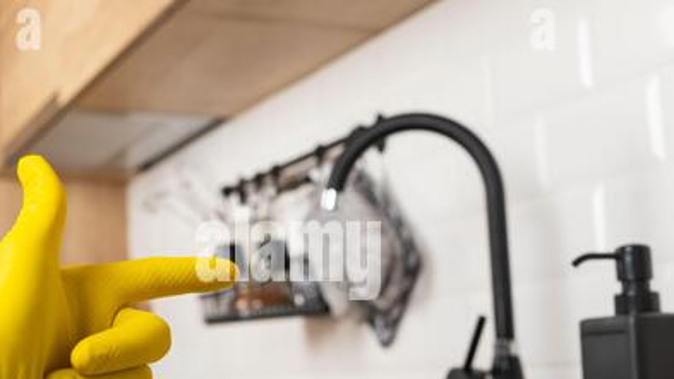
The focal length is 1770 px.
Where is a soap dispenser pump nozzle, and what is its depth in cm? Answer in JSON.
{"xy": [631, 278], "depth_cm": 136.6}
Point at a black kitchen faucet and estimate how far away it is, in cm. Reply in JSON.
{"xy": [505, 364], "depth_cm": 156.6}
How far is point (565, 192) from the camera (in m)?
1.648
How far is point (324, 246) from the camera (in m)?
1.914
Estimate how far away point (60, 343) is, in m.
1.216
